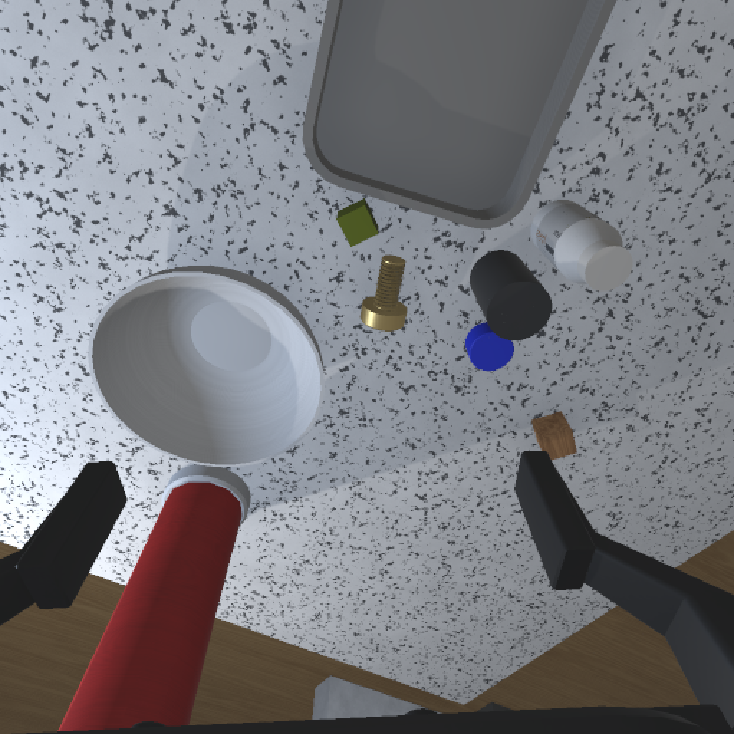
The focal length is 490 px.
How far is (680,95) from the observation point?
340 mm

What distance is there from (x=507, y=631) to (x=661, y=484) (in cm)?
30.9

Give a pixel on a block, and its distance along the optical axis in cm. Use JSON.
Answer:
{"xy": [358, 223], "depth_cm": 36.4}

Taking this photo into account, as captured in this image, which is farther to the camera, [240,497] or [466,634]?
[466,634]

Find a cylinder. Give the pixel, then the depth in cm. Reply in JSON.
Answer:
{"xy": [510, 296], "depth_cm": 34.6}

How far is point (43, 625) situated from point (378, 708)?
49.74 inches

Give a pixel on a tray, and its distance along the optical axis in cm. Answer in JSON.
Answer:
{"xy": [453, 78], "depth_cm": 33.3}

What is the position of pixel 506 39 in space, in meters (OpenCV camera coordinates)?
(0.093, -0.218, 0.321)

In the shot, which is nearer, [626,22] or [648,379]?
[626,22]

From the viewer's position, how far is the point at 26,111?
348 mm

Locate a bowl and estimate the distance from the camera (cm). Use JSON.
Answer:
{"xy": [207, 367], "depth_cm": 45.1}

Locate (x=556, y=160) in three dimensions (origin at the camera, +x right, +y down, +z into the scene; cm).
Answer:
(14.3, -15.6, 36.2)

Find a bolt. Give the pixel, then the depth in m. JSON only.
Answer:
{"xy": [385, 299], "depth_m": 0.393}

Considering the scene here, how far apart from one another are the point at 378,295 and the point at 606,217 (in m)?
0.193

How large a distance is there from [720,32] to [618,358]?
25.4 cm

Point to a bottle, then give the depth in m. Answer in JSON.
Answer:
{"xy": [581, 244], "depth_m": 0.317}

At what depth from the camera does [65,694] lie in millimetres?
1977

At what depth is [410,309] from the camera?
427 millimetres

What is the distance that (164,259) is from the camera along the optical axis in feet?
1.325

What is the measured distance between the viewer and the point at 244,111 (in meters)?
0.347

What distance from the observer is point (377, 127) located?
349 millimetres

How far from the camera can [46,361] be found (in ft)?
1.490
